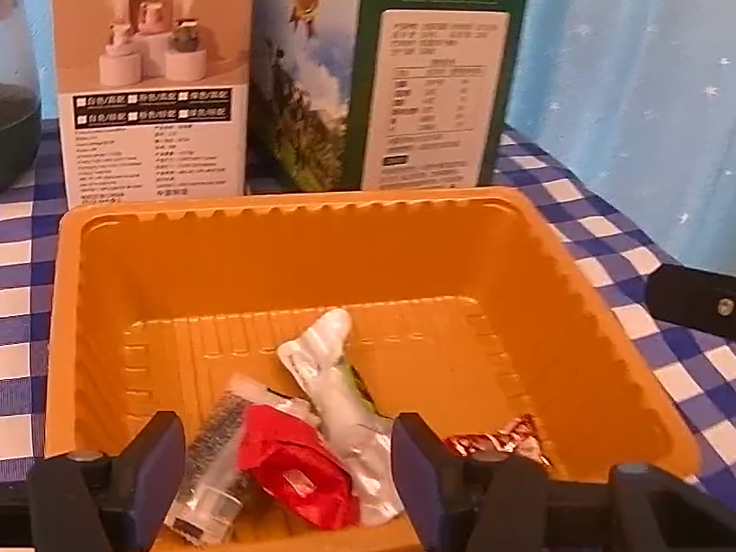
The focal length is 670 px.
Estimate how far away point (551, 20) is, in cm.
74.5
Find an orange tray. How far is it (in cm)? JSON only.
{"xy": [480, 324], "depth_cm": 39.8}
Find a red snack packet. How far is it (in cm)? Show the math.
Position in the image: (281, 450)
Opposite edges: (244, 422), (358, 516)
Size in the image = √((358 - 244)² + (516 - 422)²) = 148 px
True size ≈ 6.3 cm
Distance from the camera = focal length × true size / size in the image = 670 × 6.3 / 148 = 28.5 cm
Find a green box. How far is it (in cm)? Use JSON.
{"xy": [386, 31], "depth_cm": 37.4}
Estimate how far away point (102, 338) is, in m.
0.321
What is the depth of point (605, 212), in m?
0.530
